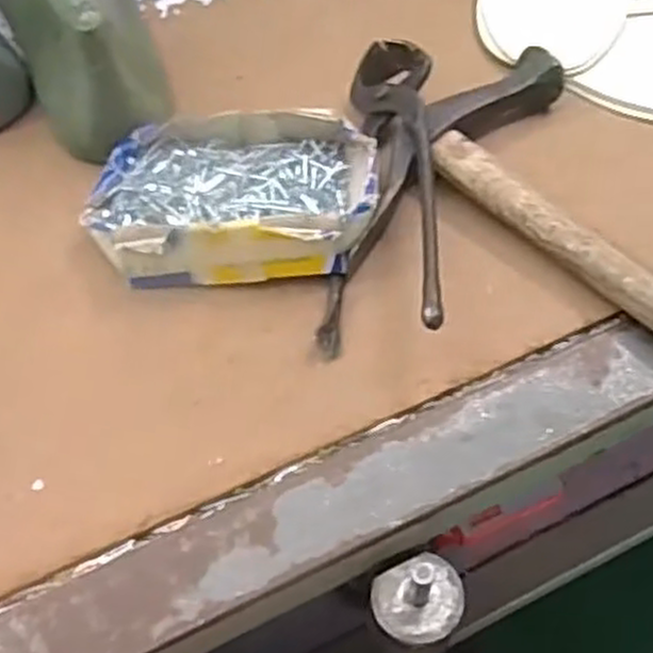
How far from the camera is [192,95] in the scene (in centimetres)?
44.8

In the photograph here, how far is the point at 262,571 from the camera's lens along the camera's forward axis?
31.4cm

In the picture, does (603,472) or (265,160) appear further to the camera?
(603,472)

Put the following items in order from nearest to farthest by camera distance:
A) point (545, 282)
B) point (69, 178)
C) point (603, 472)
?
point (545, 282), point (69, 178), point (603, 472)

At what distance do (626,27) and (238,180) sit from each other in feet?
0.773

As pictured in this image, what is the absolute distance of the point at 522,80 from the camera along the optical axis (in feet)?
1.400

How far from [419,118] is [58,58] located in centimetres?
17.2

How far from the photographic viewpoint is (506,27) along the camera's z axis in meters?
0.471

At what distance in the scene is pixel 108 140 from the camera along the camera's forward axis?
41.1 centimetres

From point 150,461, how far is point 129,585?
1.99 inches

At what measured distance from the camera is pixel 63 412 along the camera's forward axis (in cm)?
35.2

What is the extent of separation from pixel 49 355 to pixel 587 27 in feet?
1.096

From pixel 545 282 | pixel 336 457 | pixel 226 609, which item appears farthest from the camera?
pixel 545 282

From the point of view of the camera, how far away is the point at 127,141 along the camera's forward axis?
0.410 metres

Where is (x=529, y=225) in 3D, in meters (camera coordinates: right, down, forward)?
(0.093, -0.046, 0.381)

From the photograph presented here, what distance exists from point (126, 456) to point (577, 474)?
49.0 cm

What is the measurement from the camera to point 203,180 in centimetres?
40.2

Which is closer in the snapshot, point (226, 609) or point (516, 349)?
point (226, 609)

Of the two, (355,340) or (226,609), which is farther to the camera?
(355,340)

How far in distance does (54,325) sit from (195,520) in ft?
0.371

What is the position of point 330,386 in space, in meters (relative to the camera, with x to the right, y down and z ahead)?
(0.002, 0.026, 0.356)

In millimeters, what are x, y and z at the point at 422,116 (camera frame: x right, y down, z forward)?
(46, -99, 397)

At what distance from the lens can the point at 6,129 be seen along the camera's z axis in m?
0.446
